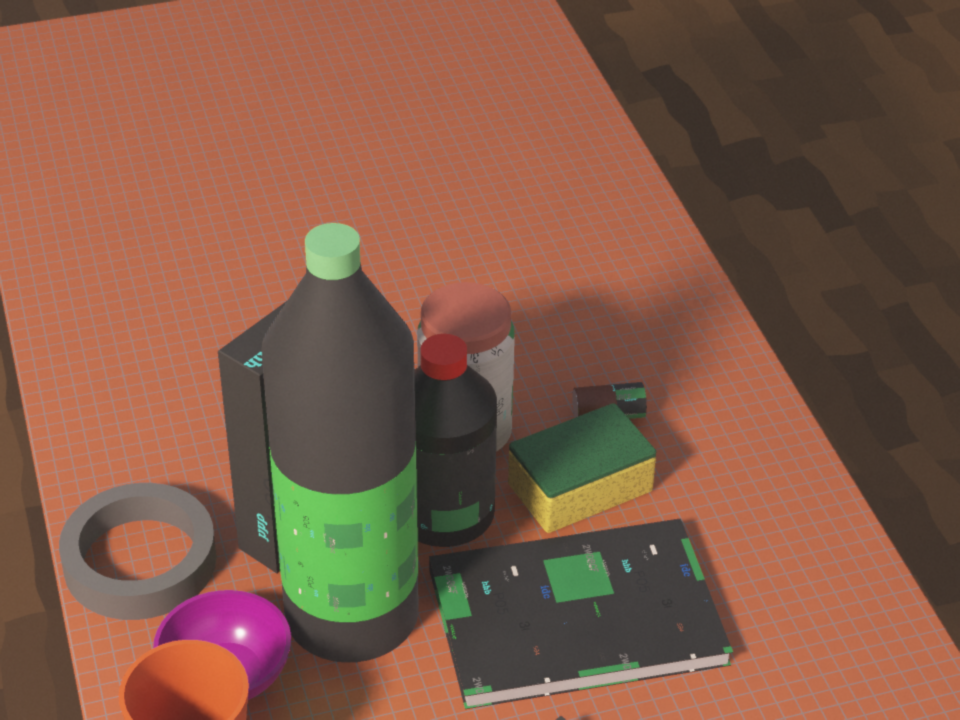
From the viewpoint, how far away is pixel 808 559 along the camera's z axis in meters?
1.325

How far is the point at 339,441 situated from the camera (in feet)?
3.680

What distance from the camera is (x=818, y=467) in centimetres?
138.9

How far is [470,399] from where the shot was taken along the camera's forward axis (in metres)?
1.264

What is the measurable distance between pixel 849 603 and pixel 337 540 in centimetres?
35.4

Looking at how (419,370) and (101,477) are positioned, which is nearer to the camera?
(419,370)

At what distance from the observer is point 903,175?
2.845 m

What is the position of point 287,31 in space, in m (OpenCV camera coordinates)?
(-0.177, -0.301, 1.799)

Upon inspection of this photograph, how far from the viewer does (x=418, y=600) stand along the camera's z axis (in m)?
1.294

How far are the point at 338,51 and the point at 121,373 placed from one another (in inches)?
17.85

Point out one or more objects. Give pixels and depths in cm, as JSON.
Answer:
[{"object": "bottle", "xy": [343, 456], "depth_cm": 113.0}, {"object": "battery", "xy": [611, 394], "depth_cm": 140.6}]

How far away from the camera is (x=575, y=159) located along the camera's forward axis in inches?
65.25

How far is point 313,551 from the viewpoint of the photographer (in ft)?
3.903

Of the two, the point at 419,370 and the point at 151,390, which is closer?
the point at 419,370

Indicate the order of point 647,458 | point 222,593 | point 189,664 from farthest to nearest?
point 647,458 > point 222,593 > point 189,664

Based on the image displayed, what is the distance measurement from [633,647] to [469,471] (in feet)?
0.513

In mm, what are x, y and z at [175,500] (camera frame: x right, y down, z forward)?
(-206, 95, 1326)

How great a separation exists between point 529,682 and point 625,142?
601 mm
